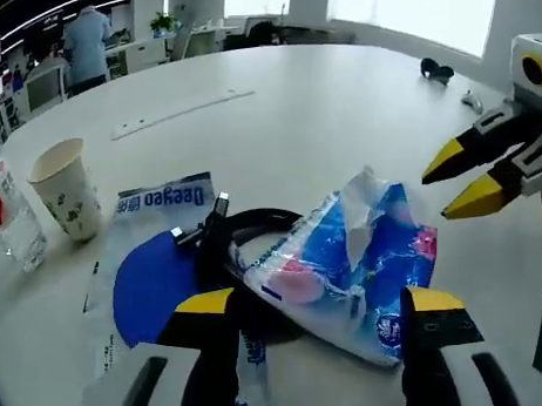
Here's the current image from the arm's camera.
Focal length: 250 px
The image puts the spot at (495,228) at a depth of 0.195 meters.
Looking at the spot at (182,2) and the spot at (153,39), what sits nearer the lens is the spot at (153,39).
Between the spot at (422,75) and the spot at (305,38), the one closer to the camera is the spot at (422,75).
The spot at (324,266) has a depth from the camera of 0.154 meters.
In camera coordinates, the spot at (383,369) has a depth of 0.120 meters.
